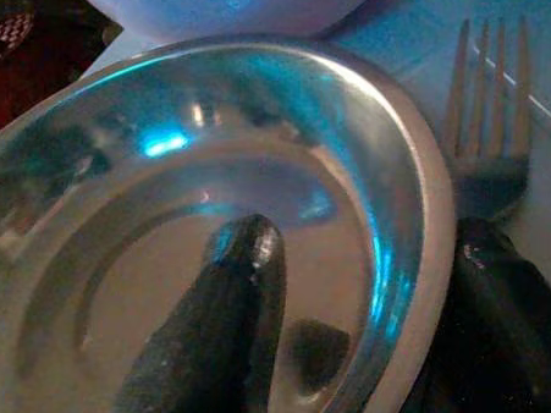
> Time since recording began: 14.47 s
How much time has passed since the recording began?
14.47 seconds have passed since the recording began.
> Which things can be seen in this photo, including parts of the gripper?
A metal plate, a fork, dark gripper fingers and part of a pale rounded object
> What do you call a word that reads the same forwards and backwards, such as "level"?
A palindrome
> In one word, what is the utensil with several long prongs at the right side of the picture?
Fork
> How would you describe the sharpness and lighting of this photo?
The photo is grainy and a bit blurry, with dim lighting and bluish reflections.
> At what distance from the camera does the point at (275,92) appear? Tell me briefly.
Somewhere near 147 mm.
